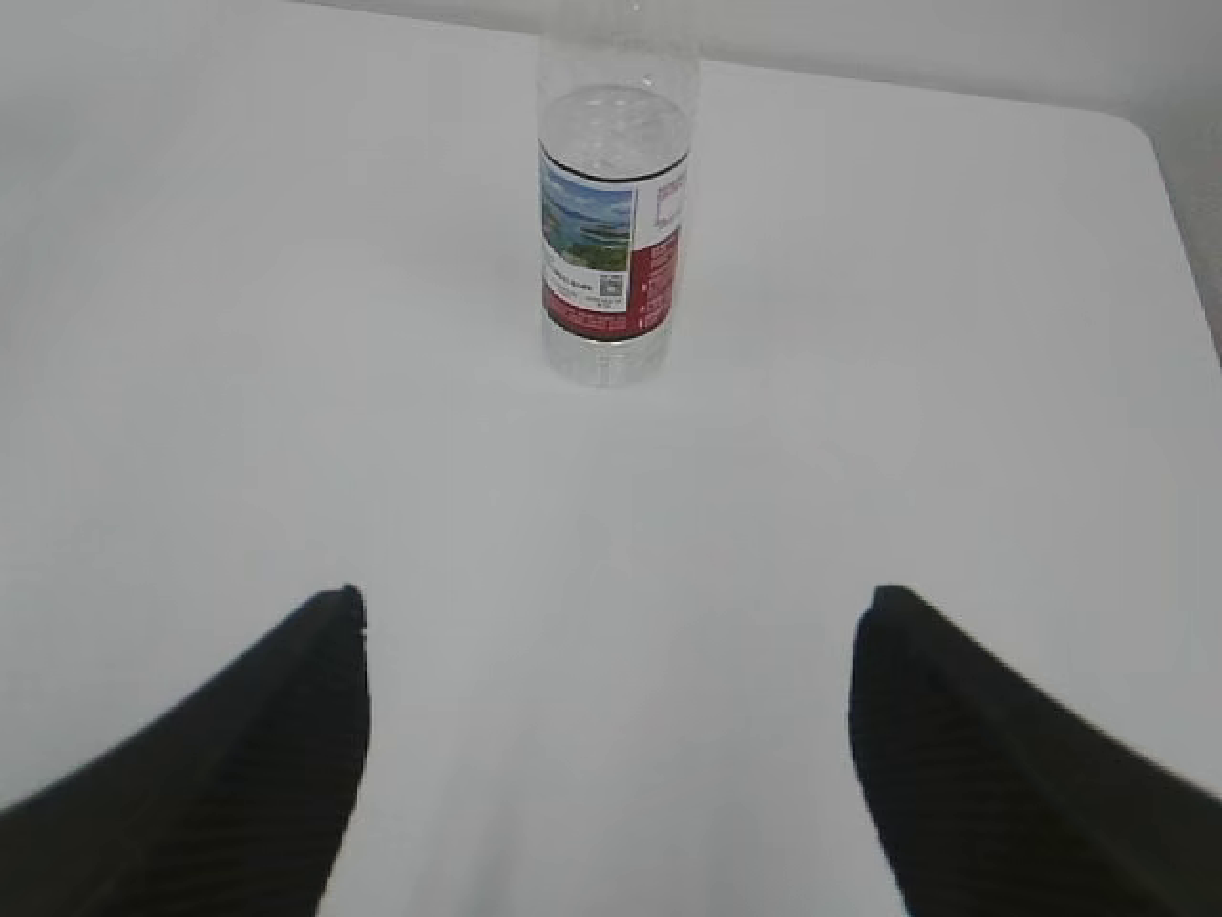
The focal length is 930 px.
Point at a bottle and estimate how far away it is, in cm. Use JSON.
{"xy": [617, 58], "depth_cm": 33.6}
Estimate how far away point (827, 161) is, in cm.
57.6
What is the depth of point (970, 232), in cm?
54.1
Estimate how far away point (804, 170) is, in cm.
56.8
